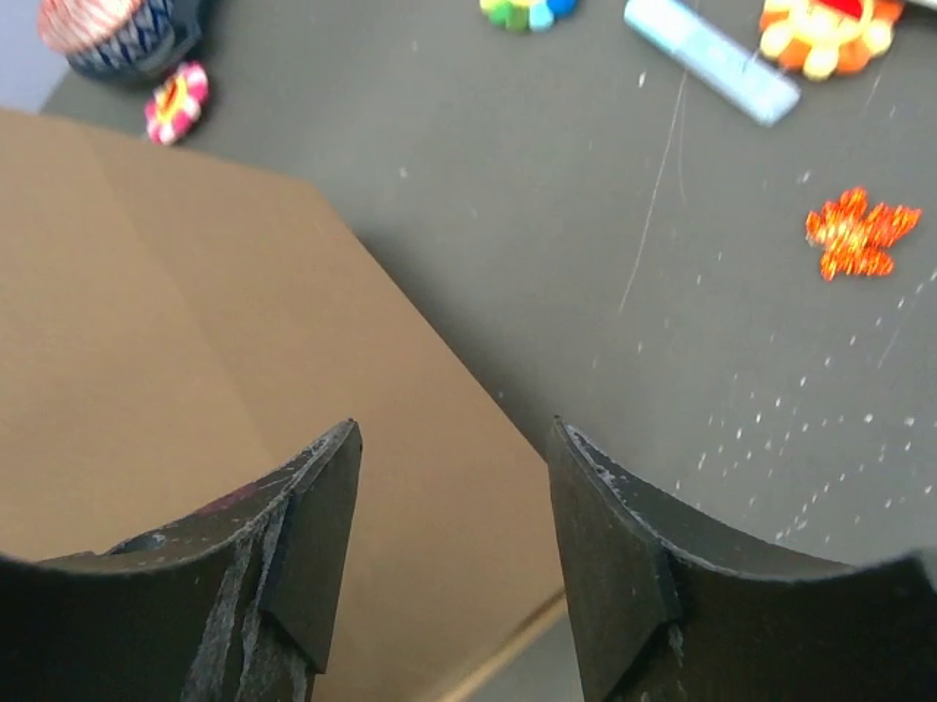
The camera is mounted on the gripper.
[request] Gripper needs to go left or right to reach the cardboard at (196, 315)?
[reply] Left.
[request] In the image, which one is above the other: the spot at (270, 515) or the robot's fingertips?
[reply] The robot's fingertips.
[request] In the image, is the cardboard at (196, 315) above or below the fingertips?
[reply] Above.
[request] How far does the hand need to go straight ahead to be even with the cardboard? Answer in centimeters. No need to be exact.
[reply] About 7 centimeters.
